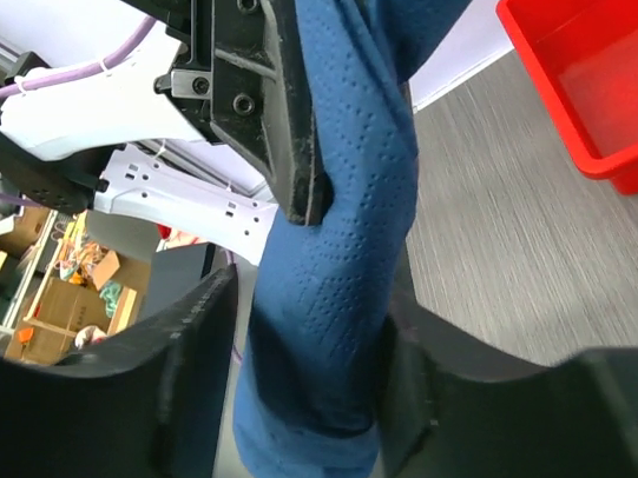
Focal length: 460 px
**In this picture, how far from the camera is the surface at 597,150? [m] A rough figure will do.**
Approx. 0.46m

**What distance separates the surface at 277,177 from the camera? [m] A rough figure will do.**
Approx. 0.10m

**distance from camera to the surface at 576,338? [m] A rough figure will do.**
Approx. 0.40m

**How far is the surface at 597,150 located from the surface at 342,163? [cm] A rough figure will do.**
Approx. 47cm

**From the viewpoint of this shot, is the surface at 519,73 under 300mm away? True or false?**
False

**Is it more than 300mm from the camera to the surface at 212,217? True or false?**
True

